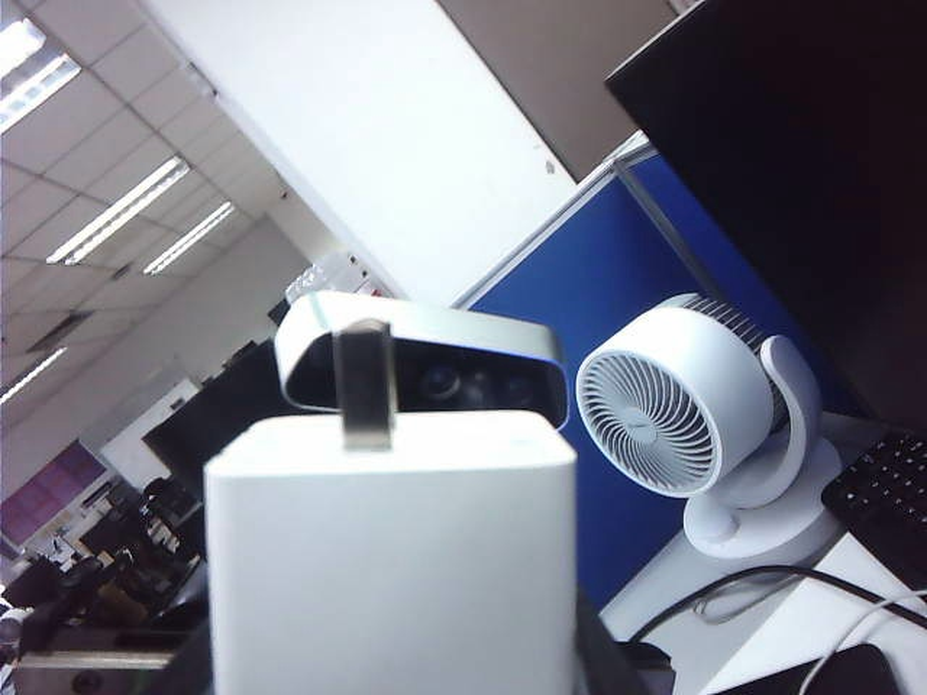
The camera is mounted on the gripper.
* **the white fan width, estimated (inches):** 8
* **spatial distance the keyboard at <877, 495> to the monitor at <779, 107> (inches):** 15
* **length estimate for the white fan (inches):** 11
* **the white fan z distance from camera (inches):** 25
